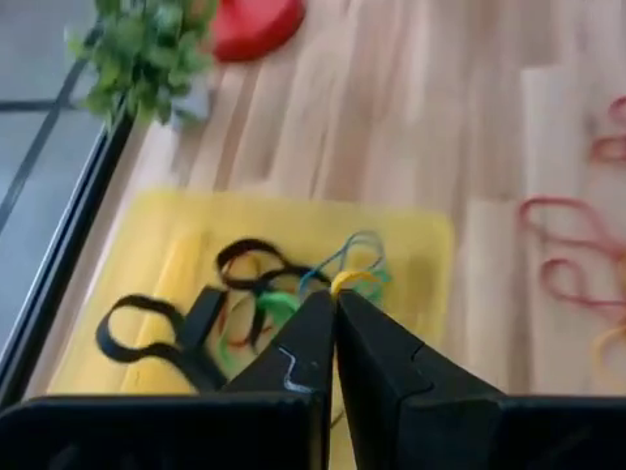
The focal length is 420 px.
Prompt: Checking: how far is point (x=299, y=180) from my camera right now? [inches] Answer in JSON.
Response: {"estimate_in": 15.6}

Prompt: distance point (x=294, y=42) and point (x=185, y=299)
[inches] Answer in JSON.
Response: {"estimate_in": 12.3}

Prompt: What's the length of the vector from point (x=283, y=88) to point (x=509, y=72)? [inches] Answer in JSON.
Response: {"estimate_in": 8.8}

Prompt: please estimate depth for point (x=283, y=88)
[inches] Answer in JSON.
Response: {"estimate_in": 17.9}

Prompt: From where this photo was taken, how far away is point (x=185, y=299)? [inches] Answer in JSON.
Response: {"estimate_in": 14.4}

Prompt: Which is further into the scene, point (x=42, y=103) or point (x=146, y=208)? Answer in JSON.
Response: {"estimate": "point (x=42, y=103)"}

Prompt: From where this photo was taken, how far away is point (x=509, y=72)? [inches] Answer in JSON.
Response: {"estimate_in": 15.7}

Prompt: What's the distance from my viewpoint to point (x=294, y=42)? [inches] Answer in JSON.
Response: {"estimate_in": 19.0}

